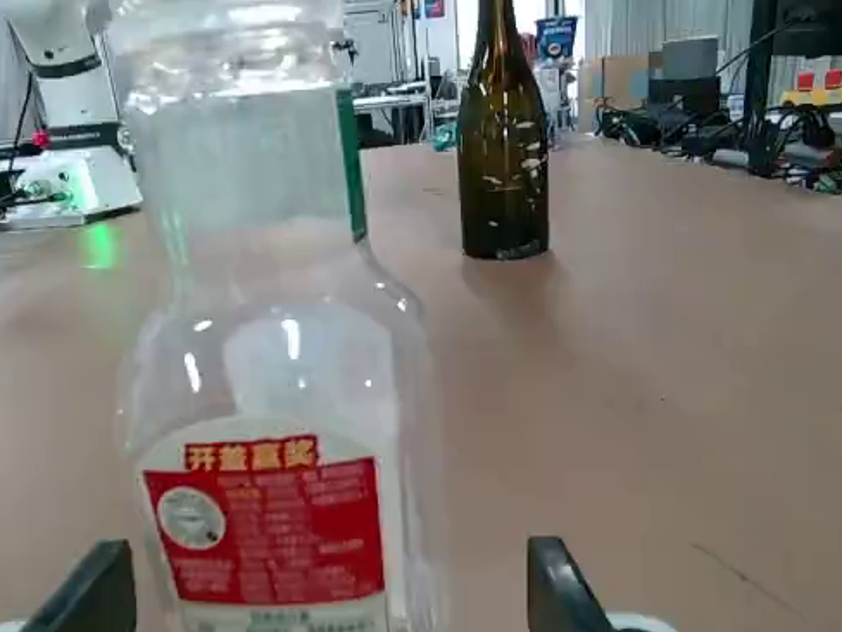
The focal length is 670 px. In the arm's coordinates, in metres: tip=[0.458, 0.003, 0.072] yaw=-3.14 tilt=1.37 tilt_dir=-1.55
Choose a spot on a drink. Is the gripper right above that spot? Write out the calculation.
Drink: at (276, 410)
Going straight down, the gripper lands: below the image
Error right in the image ≈ -0.004 m
Error up in the image ≈ -0.029 m, ignoring height (the point only appears above the landing spot because of the viewpoint)
Image right, in the arm's axes = (cos(yaw), sin(yaw)) = (cos(-3.14), sin(-3.14)) = (-1.000, -0.002)
Image up, in the arm's axes = (-sin(yaw), cos(yaw)) = (0.002, -1.000)
Move = error right × image right + error up × image up = -0.004 × (-1.000, -0.002) + (-0.029) × (0.002, -1.000) = (0.004, 0.029) m
New position = tip + move = (0.458, 0.003) + (0.004, 0.029) = (0.462, 0.032) m
Length of the move = √(0.004² + 0.029²) = 0.029 m
Lined up (within 0.02 m)? 0.029 ≥ 0.02, so no
